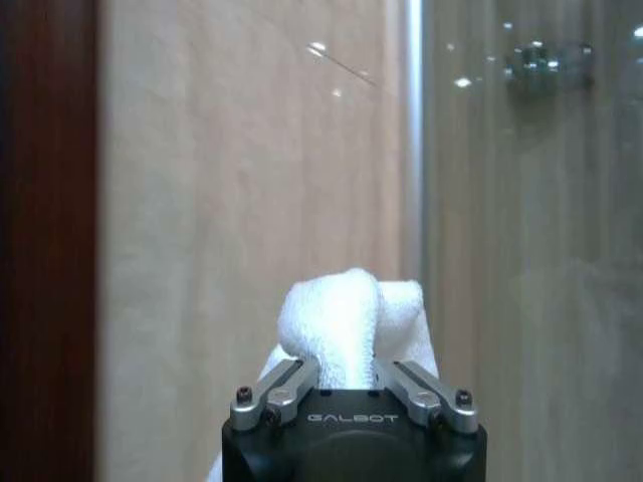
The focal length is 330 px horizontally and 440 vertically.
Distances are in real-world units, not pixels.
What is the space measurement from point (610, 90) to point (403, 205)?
31.8cm

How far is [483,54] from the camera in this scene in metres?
0.565

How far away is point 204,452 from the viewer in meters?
0.352

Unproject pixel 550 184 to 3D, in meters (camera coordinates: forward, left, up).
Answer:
(0.489, -0.332, 0.068)

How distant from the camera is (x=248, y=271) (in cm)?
39.3

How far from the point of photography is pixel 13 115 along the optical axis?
0.769 feet

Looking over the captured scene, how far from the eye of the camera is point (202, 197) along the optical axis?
1.155ft

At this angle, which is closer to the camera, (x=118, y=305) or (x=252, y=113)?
(x=118, y=305)

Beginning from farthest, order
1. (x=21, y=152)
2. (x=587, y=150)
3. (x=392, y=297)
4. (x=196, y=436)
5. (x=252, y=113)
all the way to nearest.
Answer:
1. (x=587, y=150)
2. (x=252, y=113)
3. (x=196, y=436)
4. (x=21, y=152)
5. (x=392, y=297)

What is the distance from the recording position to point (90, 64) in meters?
0.263

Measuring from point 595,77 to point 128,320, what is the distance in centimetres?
62.5

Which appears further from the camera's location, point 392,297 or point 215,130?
point 215,130

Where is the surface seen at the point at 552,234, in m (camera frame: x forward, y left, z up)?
(0.484, -0.331, 0.011)

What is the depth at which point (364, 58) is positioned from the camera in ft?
1.837

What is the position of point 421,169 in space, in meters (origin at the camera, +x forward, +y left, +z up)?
(0.632, -0.180, 0.110)

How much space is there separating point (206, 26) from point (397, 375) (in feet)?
1.145

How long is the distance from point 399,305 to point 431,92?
515mm

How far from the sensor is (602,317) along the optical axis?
0.441 meters

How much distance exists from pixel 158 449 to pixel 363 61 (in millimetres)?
507

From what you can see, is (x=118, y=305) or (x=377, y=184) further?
(x=377, y=184)

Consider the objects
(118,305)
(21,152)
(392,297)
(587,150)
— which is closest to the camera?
(392,297)

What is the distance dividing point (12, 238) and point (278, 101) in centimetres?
28.8

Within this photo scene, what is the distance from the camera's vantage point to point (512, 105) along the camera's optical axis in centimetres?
52.9
